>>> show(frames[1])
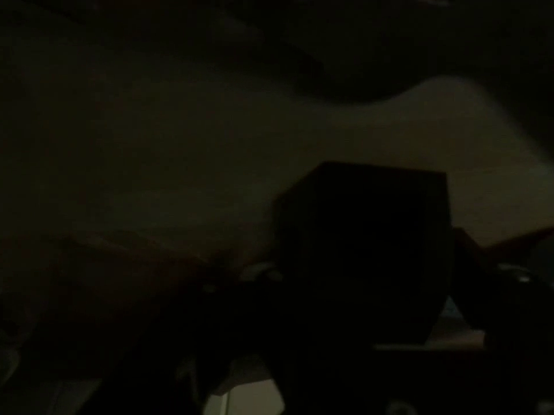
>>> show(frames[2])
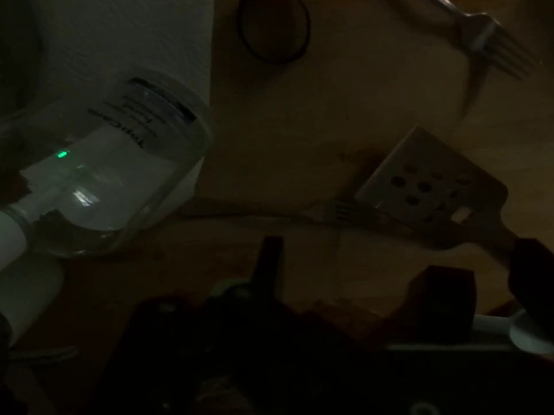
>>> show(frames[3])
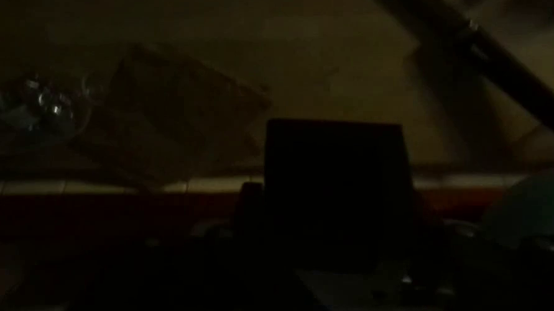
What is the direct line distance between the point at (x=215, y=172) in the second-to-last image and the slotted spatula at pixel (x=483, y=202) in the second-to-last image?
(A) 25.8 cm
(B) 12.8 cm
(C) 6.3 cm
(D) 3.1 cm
A
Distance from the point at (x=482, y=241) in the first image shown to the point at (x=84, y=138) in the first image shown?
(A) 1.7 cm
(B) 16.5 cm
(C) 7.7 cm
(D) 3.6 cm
B
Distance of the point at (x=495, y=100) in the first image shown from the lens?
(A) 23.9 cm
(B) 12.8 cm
B
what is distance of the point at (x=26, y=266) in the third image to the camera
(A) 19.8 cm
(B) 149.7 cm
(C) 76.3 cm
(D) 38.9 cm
D
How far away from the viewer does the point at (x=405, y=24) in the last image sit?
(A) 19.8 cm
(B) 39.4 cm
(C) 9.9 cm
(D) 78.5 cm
B
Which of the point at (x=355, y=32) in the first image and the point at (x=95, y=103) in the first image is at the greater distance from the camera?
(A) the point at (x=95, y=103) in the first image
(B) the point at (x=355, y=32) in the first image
A
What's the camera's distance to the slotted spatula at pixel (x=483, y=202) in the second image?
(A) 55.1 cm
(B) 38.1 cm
B
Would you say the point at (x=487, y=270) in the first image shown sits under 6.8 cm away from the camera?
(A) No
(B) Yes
A
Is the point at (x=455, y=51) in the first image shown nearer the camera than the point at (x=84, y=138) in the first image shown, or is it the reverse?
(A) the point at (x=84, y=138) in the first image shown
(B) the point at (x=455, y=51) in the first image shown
B
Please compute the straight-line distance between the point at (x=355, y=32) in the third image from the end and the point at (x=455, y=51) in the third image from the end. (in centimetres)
2.9 cm
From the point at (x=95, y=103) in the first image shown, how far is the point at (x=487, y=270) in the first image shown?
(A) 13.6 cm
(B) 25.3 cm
A
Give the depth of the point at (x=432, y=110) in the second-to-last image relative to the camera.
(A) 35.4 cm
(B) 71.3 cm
A
